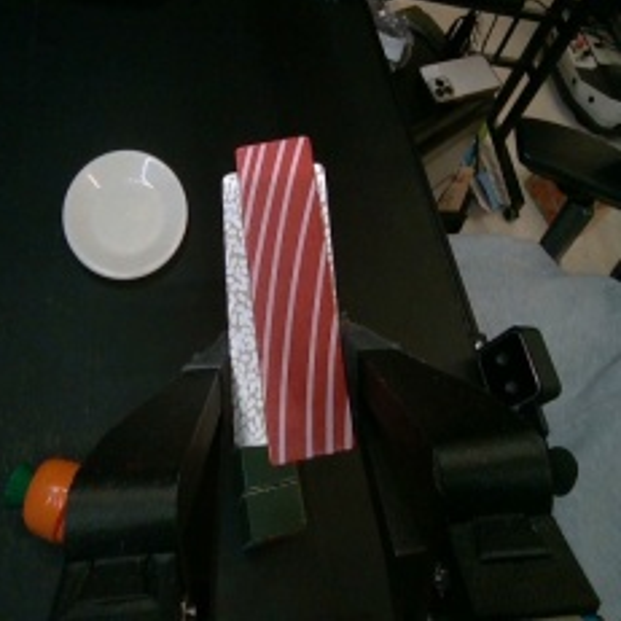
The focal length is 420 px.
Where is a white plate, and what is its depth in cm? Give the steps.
Position in the image: (125, 213)
Edge pixels: (63, 215), (186, 215)
Span in the image = 186 - 63 = 123 px
Physical span ≈ 10.1 cm
Depth = focal length × physical span / span in the image = 420 × 10.1 / 123 = 34.5 cm
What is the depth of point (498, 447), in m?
0.074
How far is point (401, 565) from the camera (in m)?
0.100
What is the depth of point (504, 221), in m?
1.453
